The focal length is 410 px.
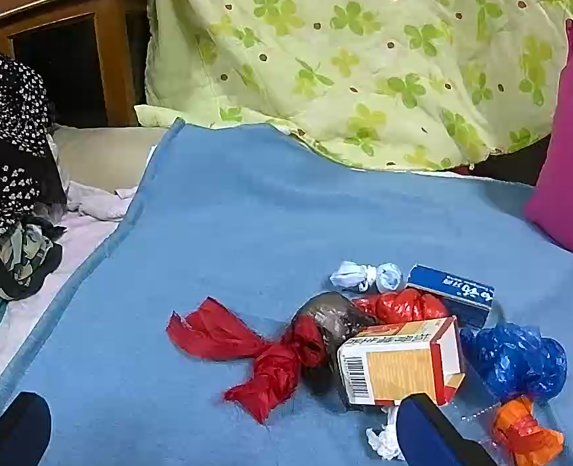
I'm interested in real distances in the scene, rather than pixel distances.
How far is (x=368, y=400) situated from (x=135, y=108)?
2.778ft

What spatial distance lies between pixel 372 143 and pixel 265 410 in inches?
29.95

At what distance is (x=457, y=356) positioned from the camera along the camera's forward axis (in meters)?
0.259

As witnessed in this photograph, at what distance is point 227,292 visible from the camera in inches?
17.18

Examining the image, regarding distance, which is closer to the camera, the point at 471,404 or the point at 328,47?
the point at 471,404

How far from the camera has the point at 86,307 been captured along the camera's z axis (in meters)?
0.403

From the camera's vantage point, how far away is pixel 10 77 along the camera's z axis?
664 millimetres

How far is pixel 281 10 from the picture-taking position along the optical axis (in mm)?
943

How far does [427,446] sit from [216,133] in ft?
2.329

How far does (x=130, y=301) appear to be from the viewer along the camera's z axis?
1.367ft

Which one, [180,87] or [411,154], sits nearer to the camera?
[411,154]

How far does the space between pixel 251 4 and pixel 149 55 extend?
31.3cm

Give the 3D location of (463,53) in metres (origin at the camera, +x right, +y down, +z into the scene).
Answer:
(0.469, -0.467, 0.915)

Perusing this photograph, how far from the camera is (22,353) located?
32.4 centimetres

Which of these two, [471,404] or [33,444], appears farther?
[471,404]

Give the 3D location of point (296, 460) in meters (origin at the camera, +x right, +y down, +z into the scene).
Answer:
(0.012, 0.159, 0.257)

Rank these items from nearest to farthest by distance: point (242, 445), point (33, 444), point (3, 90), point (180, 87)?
point (33, 444), point (242, 445), point (3, 90), point (180, 87)

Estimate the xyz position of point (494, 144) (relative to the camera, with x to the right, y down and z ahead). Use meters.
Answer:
(0.531, -0.231, 0.920)

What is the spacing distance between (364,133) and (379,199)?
0.317 meters

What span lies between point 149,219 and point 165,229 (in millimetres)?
46

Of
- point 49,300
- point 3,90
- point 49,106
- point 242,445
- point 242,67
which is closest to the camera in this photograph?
point 242,445

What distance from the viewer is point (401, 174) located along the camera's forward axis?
2.586 ft

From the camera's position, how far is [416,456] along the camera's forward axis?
89 millimetres
